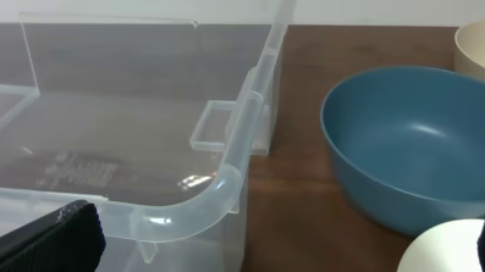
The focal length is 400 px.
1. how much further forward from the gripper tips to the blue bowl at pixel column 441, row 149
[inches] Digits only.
9.4
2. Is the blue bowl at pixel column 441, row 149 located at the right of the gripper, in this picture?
Yes.
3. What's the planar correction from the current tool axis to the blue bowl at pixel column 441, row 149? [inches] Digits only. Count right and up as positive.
[5.6, -5.0]
